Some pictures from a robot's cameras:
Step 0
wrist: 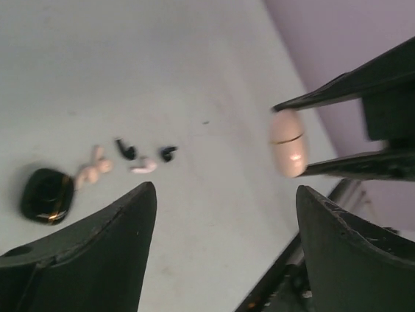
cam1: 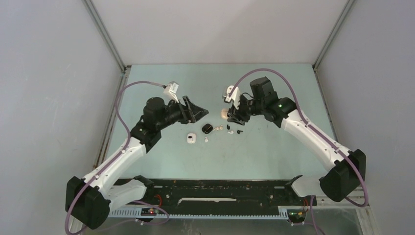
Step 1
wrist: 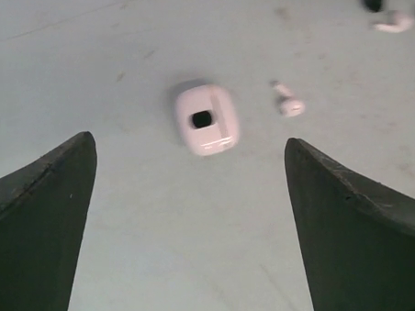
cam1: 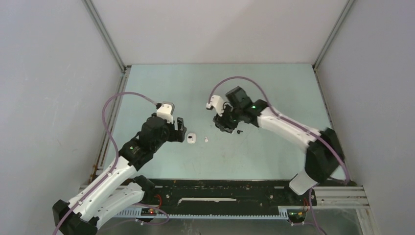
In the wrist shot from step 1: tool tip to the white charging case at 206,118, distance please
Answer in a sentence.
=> I'd put it at 15.1 cm.
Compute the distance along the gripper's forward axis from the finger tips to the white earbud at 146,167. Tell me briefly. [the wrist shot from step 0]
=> 15.7 cm in the pointing direction.
